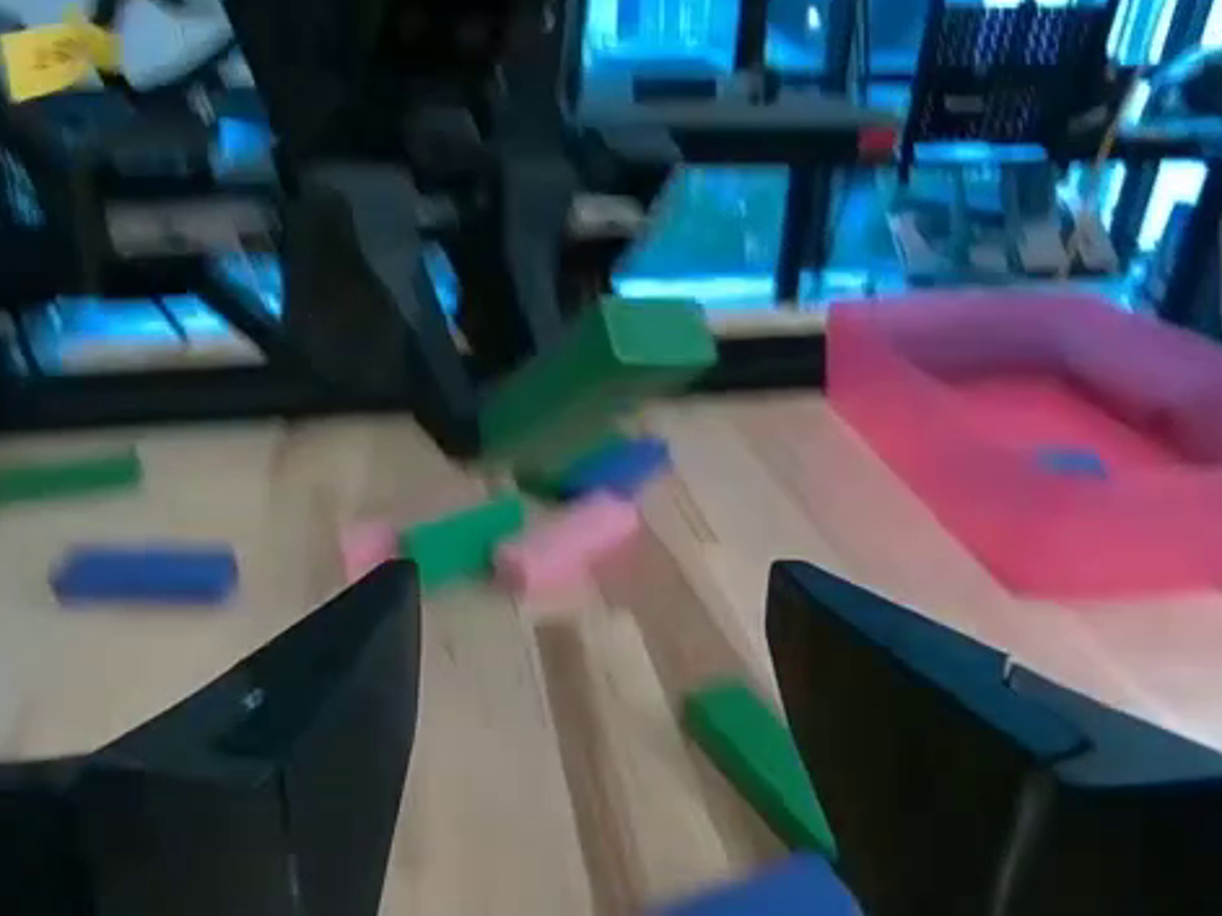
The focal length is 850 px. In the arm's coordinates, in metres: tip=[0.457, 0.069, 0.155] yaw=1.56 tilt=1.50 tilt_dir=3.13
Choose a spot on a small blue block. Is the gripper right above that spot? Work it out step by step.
Small blue block: at (107, 574)
Spot straight below the gripper: below the picture
Error right in the picture: about -0.200 m
Error up in the picture: about 0.219 m
Picture right, in the arm's axes = (cos(yaw), sin(yaw)) = (cos(1.56), sin(1.56)) = (0.011, 1.000)
Picture up, in the arm's axes = (-sin(yaw), cos(yaw)) = (-1.000, 0.011)
Move = error right * picture right + error up * picture up = -0.200 * (0.011, 1.000) + 0.219 * (-1.000, 0.011) = (-0.221, -0.198) m
New position = tip + move = (0.457, 0.069) + (-0.221, -0.198) = (0.236, -0.129) m
Length of the move = sqrt((-0.221)^2 + (-0.198)^2) = 0.297 m
Lined up (within 0.02 m)? 0.297 >= 0.02, so no
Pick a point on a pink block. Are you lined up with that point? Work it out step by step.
Pink block: at (546, 561)
Spot straight below the gripper: below the picture
Error right in the picture: about -0.010 m
Error up in the picture: about 0.233 m
Picture right, in the arm's axes = (cos(yaw), sin(yaw)) = (cos(1.56), sin(1.56)) = (0.011, 1.000)
Picture up, in the arm's axes = (-sin(yaw), cos(yaw)) = (-1.000, 0.011)
Move = error right * picture right + error up * picture up = -0.010 * (0.011, 1.000) + 0.233 * (-1.000, 0.011) = (-0.233, -0.007) m
New position = tip + move = (0.457, 0.069) + (-0.233, -0.007) = (0.224, 0.062) m
Length of the move = sqrt((-0.233)^2 + (-0.007)^2) = 0.233 m
Lined up (within 0.02 m)? 0.233 >= 0.02, so no
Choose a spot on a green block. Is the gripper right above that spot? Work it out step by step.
Green block: at (452, 543)
Spot straight below the gripper: below the picture
Error right in the picture: about -0.051 m
Error up in the picture: about 0.237 m
Picture right, in the arm's axes = (cos(yaw), sin(yaw)) = (cos(1.56), sin(1.56)) = (0.011, 1.000)
Picture up, in the arm's axes = (-sin(yaw), cos(yaw)) = (-1.000, 0.011)
Move = error right * picture right + error up * picture up = -0.051 * (0.011, 1.000) + 0.237 * (-1.000, 0.011) = (-0.238, -0.048) m
New position = tip + move = (0.457, 0.069) + (-0.238, -0.048) = (0.219, 0.021) m
Length of the move = sqrt((-0.238)^2 + (-0.048)^2) = 0.243 m
Lined up (within 0.02 m)? 0.243 >= 0.02, so no
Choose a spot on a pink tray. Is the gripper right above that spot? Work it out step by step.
Pink tray: at (1202, 502)
Spot straight below the gripper: below the picture
Error right in the picture: about 0.263 m
Error up in the picture: about 0.217 m
Picture right, in the arm's axes = (cos(yaw), sin(yaw)) = (cos(1.56), sin(1.56)) = (0.011, 1.000)
Picture up, in the arm's axes = (-sin(yaw), cos(yaw)) = (-1.000, 0.011)
Move = error right * picture right + error up * picture up = 0.263 * (0.011, 1.000) + 0.217 * (-1.000, 0.011) = (-0.214, 0.265) m
New position = tip + move = (0.457, 0.069) + (-0.214, 0.265) = (0.243, 0.334) m
Length of the move = sqrt((-0.214)^2 + 0.265^2) = 0.341 m
Lined up (within 0.02 m)? 0.341 >= 0.02, so no
